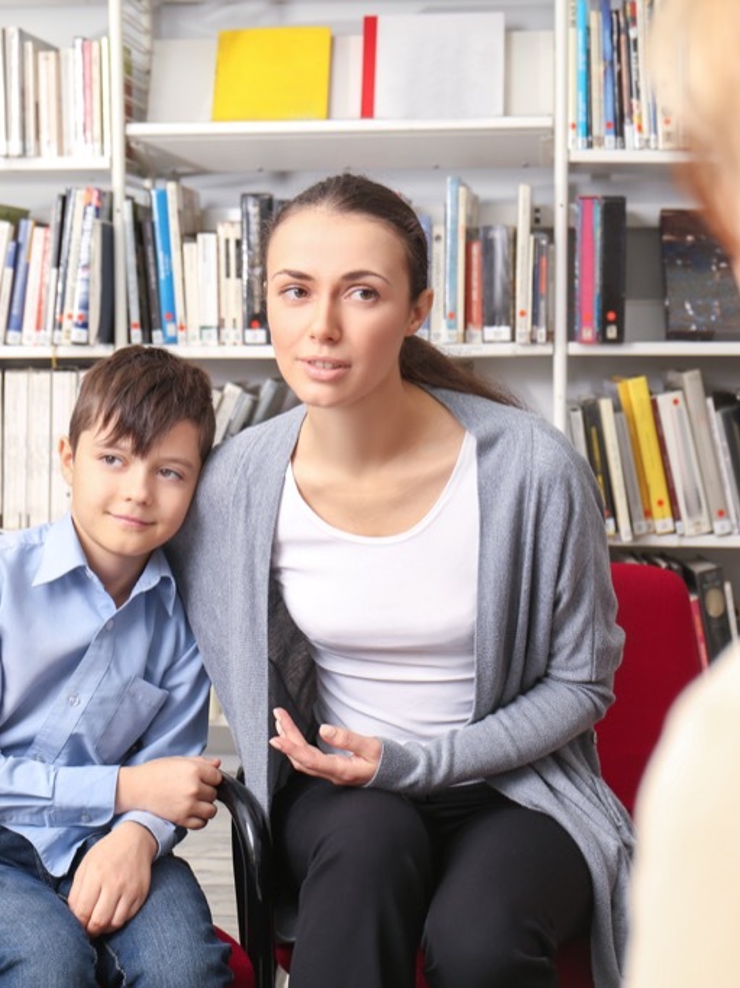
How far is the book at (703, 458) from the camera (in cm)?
309.6
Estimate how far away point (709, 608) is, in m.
3.199
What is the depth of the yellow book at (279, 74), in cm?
321.3
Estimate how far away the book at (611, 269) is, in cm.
303.1
